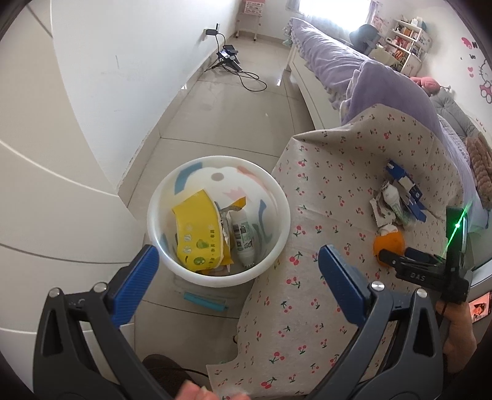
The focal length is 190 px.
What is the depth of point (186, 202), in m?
0.289
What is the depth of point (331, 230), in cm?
23.6
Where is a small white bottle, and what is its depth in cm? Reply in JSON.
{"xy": [244, 237], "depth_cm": 34.5}
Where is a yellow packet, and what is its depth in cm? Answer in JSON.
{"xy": [200, 231], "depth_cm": 26.5}
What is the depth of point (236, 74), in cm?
115.9
